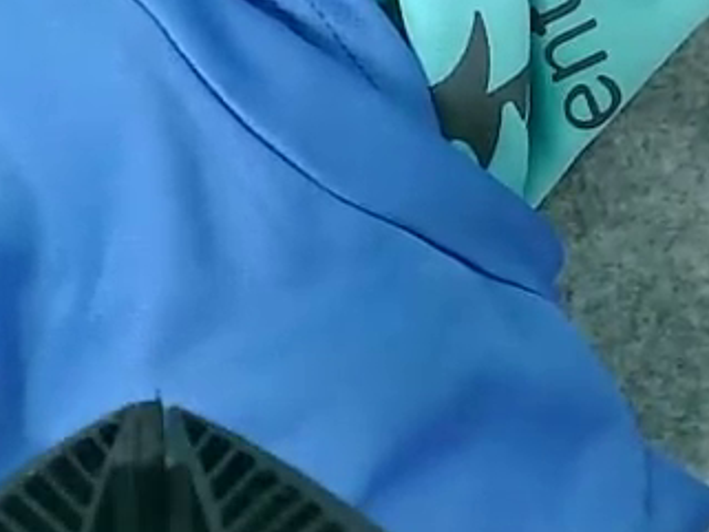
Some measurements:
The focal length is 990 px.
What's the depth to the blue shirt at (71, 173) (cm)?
18.0 cm
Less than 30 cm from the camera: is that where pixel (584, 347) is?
yes
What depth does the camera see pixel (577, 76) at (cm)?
23.9 cm
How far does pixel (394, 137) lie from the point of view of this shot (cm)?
19.8 cm
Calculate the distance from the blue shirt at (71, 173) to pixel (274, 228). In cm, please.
3.9 cm
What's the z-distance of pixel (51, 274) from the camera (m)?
0.177 m
